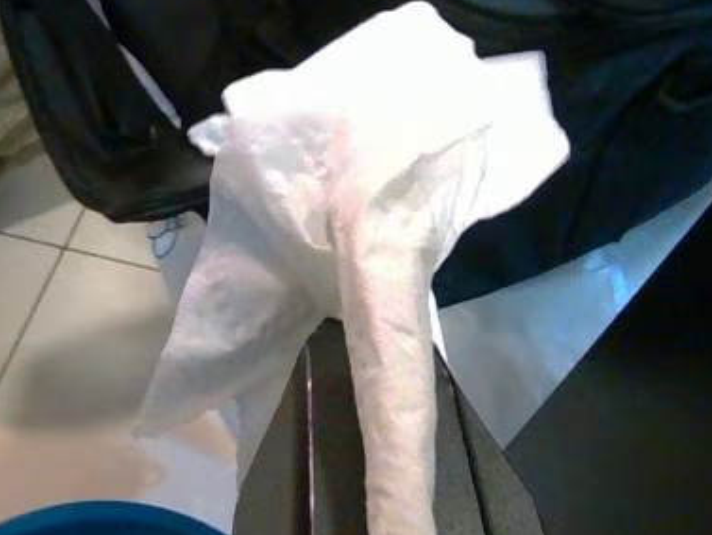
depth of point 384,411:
0.07 m
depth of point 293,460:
0.08 m
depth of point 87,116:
0.52 m
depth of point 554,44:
0.32 m
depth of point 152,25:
0.49 m
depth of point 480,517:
0.07 m
